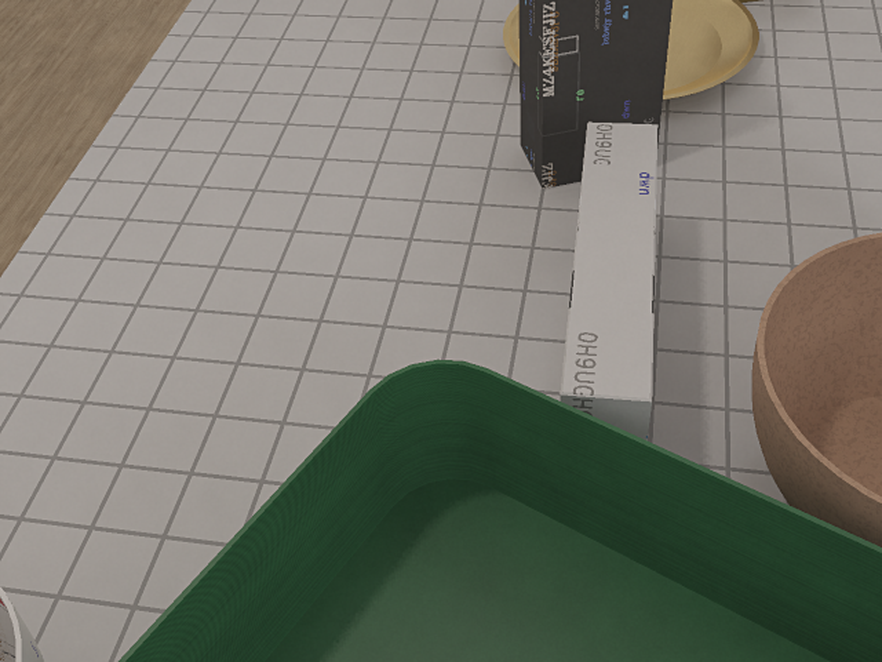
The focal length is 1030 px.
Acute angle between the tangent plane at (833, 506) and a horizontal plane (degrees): 85°
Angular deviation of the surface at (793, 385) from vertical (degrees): 30°
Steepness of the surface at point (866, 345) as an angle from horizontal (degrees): 60°
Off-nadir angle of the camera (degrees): 44°
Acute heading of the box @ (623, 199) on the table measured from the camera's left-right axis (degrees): 81°
